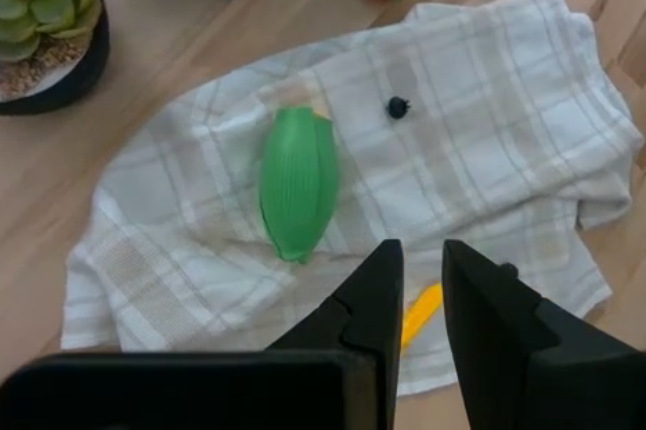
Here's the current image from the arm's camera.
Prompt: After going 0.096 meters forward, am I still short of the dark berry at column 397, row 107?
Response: Yes.

